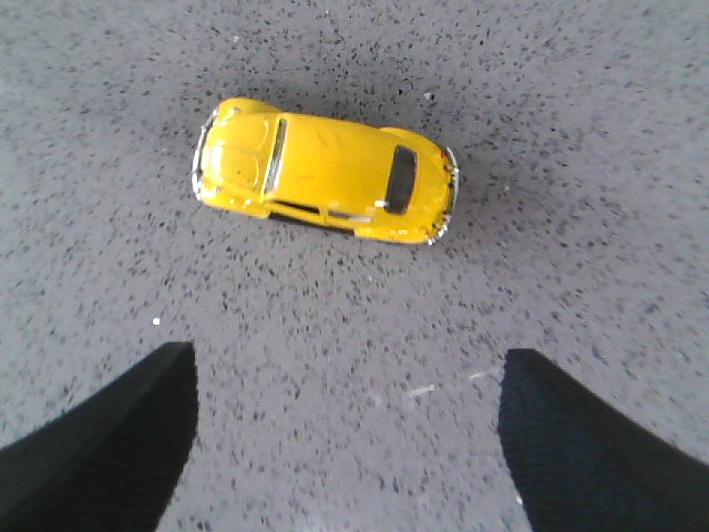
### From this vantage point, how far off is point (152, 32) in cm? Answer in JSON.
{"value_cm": 25.8}

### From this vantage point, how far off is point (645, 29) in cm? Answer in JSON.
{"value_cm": 24.2}

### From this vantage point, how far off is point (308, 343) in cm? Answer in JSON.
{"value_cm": 24.2}

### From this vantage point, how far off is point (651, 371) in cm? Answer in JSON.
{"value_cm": 23.1}

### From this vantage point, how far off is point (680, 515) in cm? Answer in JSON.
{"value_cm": 6.1}

